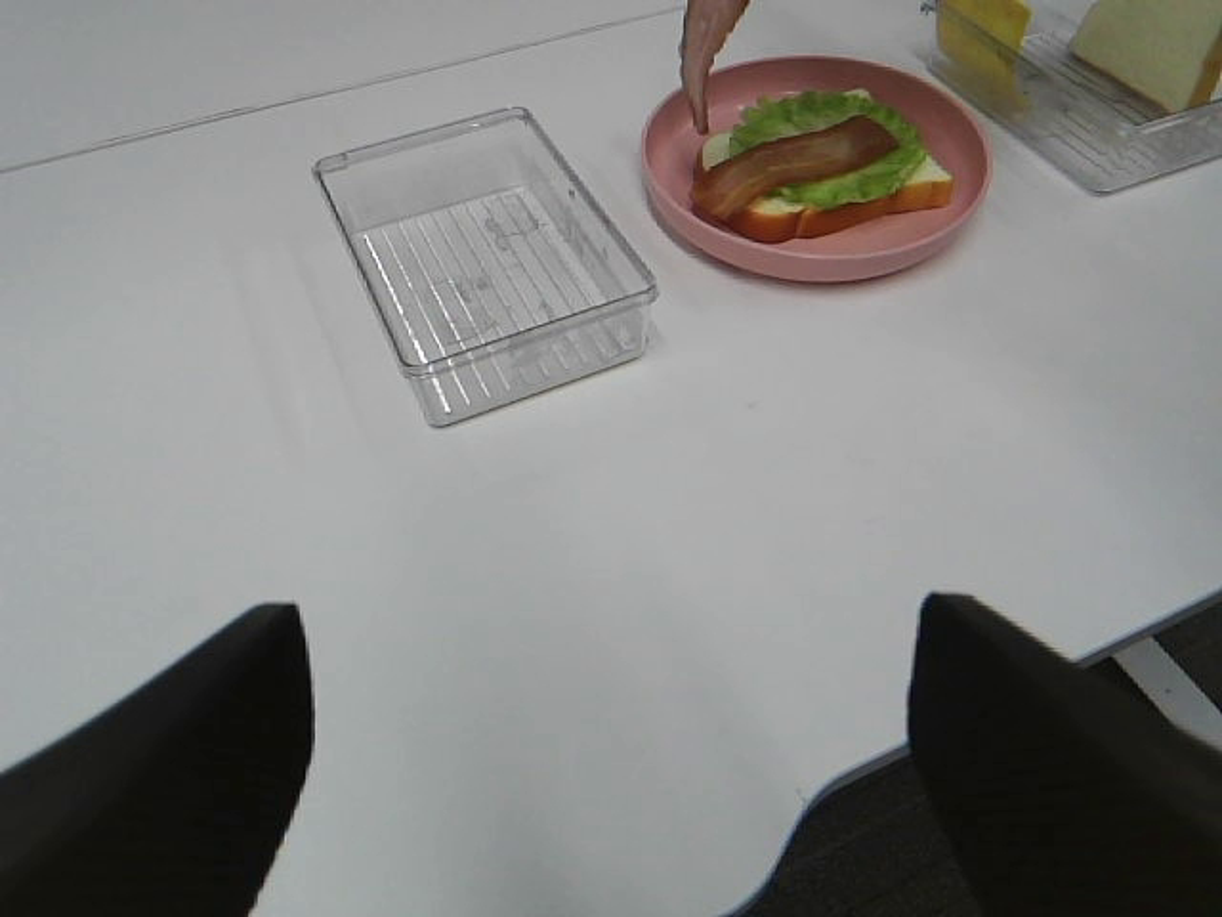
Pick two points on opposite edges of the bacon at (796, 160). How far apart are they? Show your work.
Real size: about 12.3 cm
Endpoints: (693, 201), (883, 127)
Size in the image = sqrt((883 - 693)^2 + (201 - 127)^2) = 204 px
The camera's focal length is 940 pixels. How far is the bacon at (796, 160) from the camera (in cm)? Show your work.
Distance = focal length * real size / size in the image = 940 * 12.3 / 204 = 56.7 cm
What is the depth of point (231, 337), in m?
0.523
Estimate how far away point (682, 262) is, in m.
0.555
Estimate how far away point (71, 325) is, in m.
0.532
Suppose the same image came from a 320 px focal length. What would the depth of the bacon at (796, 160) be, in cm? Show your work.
Distance = focal length * real size / size in the image = 320 * 12.3 / 204 = 19.3 cm
